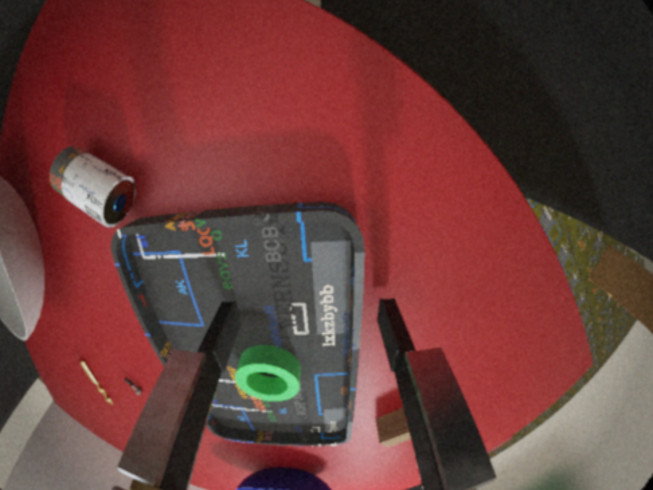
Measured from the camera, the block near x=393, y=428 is 0.204 metres away.
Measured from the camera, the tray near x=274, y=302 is 0.155 metres away.
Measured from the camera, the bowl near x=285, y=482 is 0.247 metres away.
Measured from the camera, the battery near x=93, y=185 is 0.093 metres away.
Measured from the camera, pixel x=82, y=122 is 0.102 metres away.
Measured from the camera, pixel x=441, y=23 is 0.303 metres away.
